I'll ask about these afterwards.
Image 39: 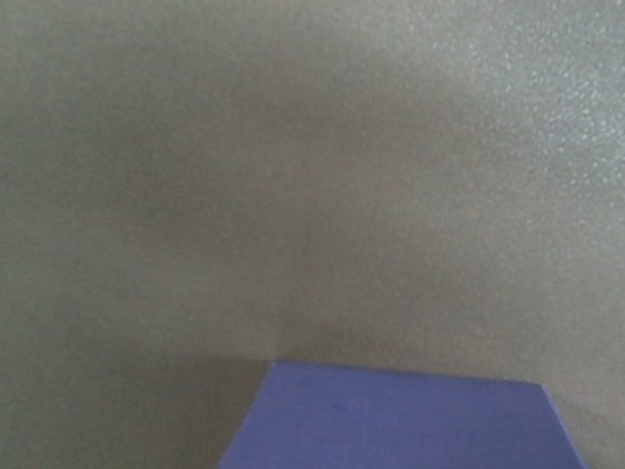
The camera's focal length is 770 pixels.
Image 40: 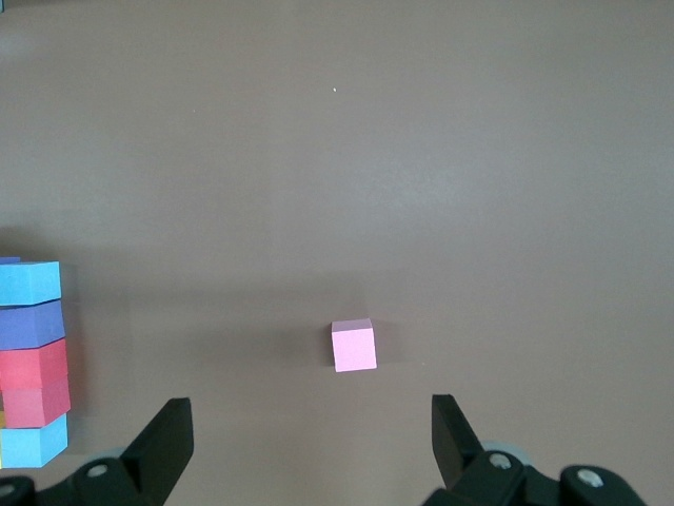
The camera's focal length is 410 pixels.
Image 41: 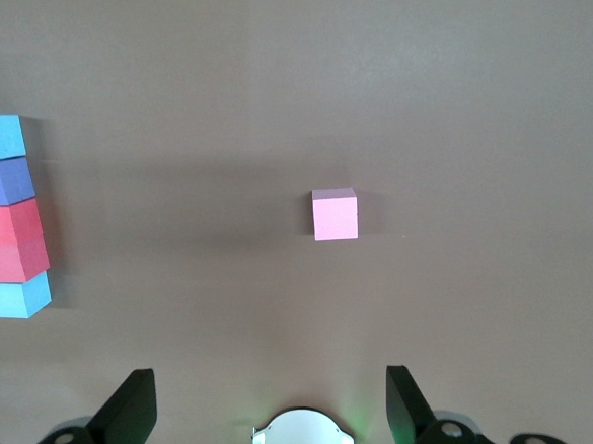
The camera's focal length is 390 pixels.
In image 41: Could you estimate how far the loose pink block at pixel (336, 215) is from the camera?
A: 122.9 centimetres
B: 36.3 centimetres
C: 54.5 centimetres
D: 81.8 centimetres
C
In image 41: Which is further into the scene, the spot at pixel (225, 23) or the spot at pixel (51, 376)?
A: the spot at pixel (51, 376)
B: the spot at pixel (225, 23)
A
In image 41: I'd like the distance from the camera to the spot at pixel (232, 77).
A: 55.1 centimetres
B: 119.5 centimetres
A
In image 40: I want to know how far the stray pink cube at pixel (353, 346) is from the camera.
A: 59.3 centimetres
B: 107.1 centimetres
A
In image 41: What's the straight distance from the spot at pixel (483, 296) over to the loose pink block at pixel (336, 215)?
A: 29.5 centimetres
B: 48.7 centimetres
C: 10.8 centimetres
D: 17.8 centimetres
A
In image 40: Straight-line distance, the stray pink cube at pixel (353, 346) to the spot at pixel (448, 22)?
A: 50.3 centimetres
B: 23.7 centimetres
A
